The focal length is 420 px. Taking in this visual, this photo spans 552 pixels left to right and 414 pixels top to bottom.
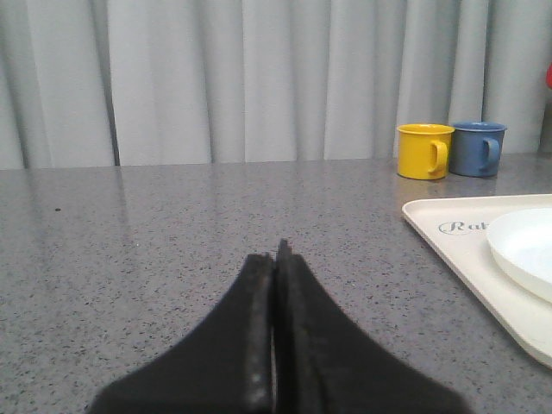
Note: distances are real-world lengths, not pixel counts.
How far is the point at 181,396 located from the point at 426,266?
32.9 centimetres

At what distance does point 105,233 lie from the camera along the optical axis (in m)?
0.440

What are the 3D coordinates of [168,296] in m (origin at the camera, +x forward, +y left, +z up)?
(0.319, 0.081, -0.081)

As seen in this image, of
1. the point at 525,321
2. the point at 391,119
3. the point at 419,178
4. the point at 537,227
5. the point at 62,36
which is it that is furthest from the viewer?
the point at 391,119

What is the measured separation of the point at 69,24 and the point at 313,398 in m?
0.711

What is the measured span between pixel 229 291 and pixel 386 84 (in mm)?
664

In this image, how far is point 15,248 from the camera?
0.411m

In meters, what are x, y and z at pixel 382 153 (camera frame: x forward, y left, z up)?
(0.738, -0.184, 0.061)

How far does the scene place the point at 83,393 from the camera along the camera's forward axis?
0.749ft

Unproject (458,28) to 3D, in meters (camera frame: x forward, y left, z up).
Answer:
(0.678, -0.289, 0.254)

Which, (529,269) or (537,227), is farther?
(537,227)

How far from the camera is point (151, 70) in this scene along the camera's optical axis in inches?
26.16

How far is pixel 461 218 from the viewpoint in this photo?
1.461ft

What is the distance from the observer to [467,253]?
1.209ft

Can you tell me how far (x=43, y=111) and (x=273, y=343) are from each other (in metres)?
0.697

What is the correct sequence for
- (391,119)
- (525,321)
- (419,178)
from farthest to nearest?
(391,119)
(419,178)
(525,321)

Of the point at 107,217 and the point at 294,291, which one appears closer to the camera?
the point at 294,291

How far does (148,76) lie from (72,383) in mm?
523

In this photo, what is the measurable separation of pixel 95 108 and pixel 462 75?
59.5 cm

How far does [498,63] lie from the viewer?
70.4cm

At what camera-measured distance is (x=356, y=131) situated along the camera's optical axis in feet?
2.337

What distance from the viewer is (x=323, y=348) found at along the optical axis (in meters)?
0.072

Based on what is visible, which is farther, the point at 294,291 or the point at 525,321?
the point at 525,321
